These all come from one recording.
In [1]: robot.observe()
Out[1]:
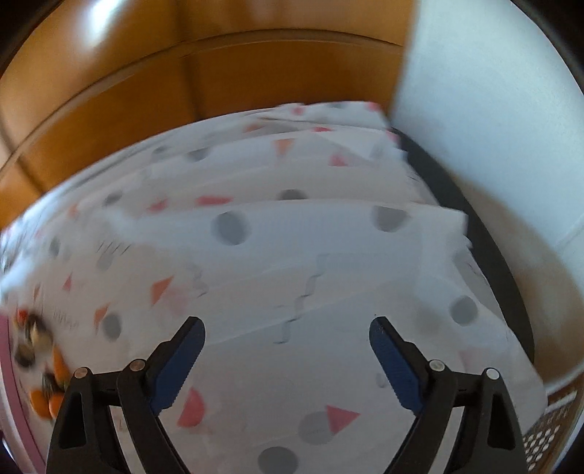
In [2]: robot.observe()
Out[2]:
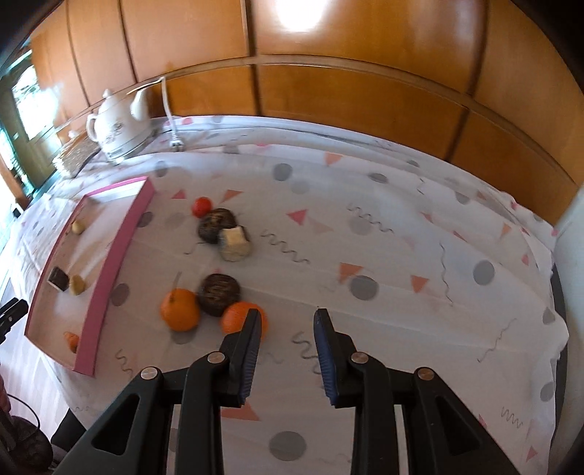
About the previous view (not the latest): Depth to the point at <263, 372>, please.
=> 6.2 inches
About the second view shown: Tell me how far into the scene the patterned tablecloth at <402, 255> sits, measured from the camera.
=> 9.4 inches
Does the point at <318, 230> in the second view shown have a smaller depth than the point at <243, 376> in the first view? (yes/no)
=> No
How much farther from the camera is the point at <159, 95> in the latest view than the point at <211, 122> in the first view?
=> 4.0 inches
